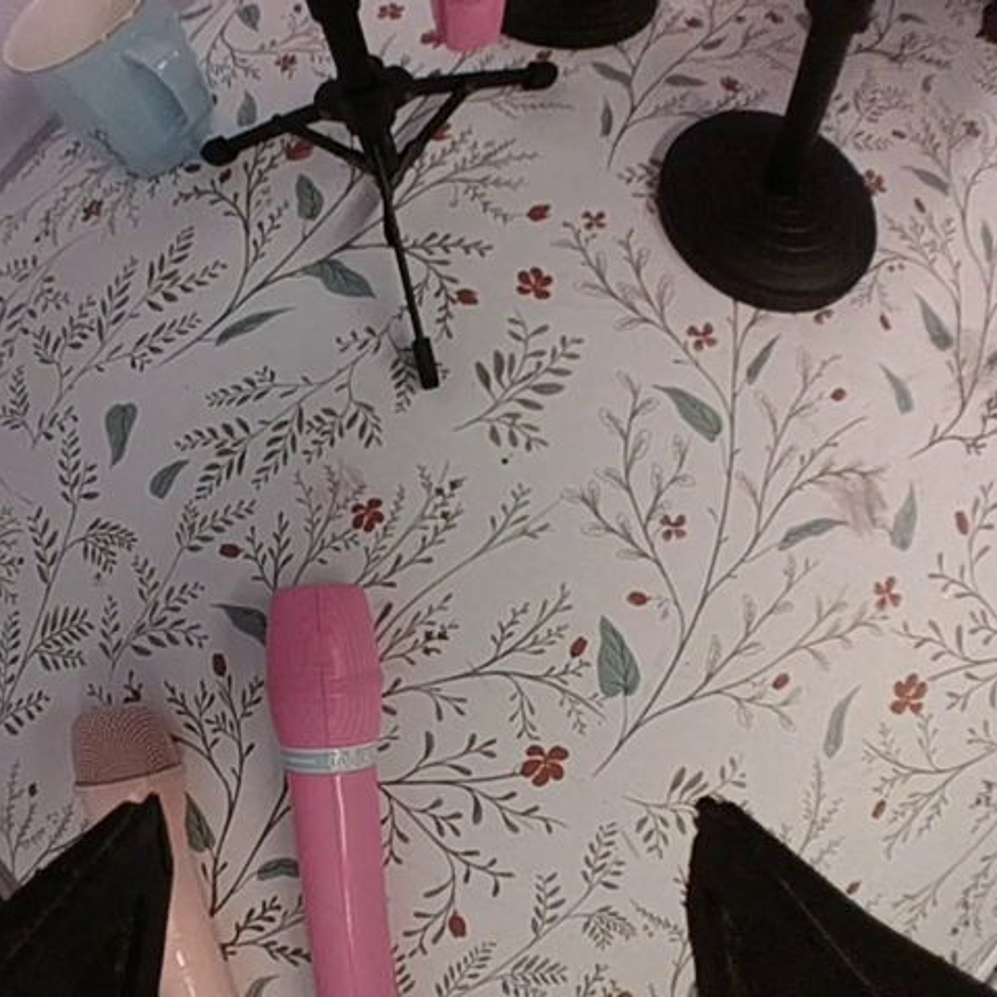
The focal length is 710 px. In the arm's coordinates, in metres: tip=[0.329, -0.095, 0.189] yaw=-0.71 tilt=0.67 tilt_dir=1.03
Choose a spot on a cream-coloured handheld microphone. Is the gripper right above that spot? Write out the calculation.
Cream-coloured handheld microphone: at (127, 748)
Spot straight below the gripper: (487, 715)
Offset right in the picture ≈ -0.139 m
Offset up in the picture ≈ -0.016 m
Picture right, in the arm's axes = (cos(yaw), sin(yaw)) = (cos(-0.71), sin(-0.71)) = (0.758, -0.652)
Picture up, in the arm's axes = (-sin(yaw), cos(yaw)) = (0.652, 0.758)
Move = offset right × picture right + offset up × picture up = -0.139 × (0.758, -0.652) + (-0.016) × (0.652, 0.758) = (-0.116, 0.079) m
Target = tip + move = (0.329, -0.095) + (-0.116, 0.079) = (0.213, -0.016) m
Distance to move = √((-0.116)² + 0.079²) = 0.140 m
Lined up (within 0.02 m)? 0.140 ≥ 0.02, so no
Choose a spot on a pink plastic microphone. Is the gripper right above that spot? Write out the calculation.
Pink plastic microphone: at (329, 750)
Spot straight below the gripper: (487, 715)
Offset right in the picture ≈ -0.055 m
Offset up in the picture ≈ -0.010 m
Picture right, in the arm's axes = (cos(yaw), sin(yaw)) = (cos(-0.71), sin(-0.71)) = (0.758, -0.652)
Picture up, in the arm's axes = (-sin(yaw), cos(yaw)) = (0.652, 0.758)
Move = offset right × picture right + offset up × picture up = -0.055 × (0.758, -0.652) + (-0.010) × (0.652, 0.758) = (-0.048, 0.028) m
Target = tip + move = (0.329, -0.095) + (-0.048, 0.028) = (0.281, -0.067) m
Distance to move = √((-0.048)² + 0.028²) = 0.056 m
Lined up (within 0.02 m)? 0.056 ≥ 0.02, so no
